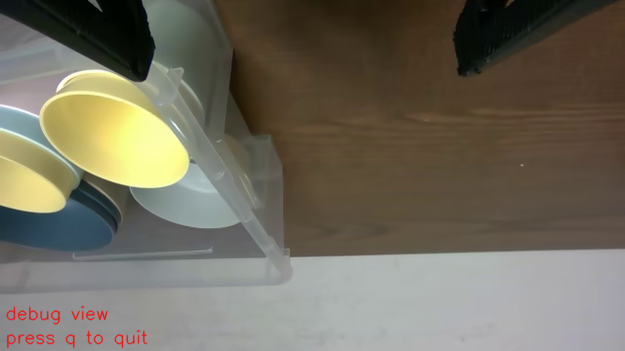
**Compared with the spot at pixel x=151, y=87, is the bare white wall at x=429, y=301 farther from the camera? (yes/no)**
yes

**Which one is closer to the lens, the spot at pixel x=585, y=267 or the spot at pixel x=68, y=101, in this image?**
the spot at pixel x=68, y=101

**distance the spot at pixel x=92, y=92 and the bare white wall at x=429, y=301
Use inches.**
22.0 inches

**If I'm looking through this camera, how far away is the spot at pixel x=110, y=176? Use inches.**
7.8 inches

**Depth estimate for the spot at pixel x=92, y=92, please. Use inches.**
5.9 inches

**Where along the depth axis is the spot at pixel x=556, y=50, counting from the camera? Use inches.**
10.4 inches

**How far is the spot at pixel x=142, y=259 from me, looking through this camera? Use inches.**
15.0 inches

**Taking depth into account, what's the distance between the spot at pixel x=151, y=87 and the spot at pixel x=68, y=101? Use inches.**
2.5 inches

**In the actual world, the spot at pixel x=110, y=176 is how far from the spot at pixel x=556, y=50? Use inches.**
14.0 inches

